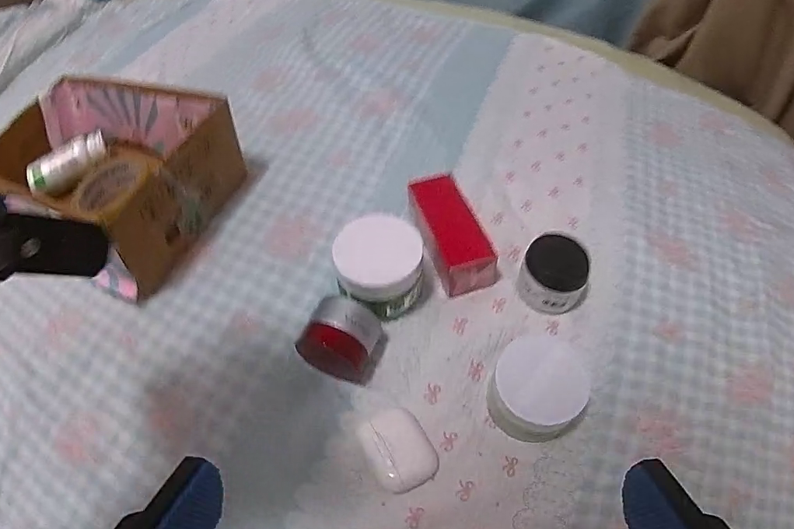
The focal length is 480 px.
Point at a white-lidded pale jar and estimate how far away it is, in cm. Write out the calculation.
Position in the image: (539, 388)
Opposite edges: (523, 440), (556, 336)
Apparent span = sqrt((556 - 523)**2 + (440 - 336)**2) = 109 px
Actual span ~ 7.3 cm
Distance = focal length * actual span / apparent span = 480 * 7.3 / 109 = 32.1 cm
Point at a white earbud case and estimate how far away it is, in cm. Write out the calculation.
Position in the image: (399, 446)
Opposite edges: (375, 414), (418, 486)
Apparent span = sqrt((418 - 375)**2 + (486 - 414)**2) = 84 px
Actual span ~ 5.7 cm
Distance = focal length * actual span / apparent span = 480 * 5.7 / 84 = 32.6 cm
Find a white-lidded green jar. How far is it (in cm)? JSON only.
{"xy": [379, 264], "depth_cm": 33.5}
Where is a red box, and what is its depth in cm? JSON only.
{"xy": [453, 236], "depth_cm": 36.4}
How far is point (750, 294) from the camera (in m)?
0.387
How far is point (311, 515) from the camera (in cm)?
28.4
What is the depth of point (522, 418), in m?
0.290
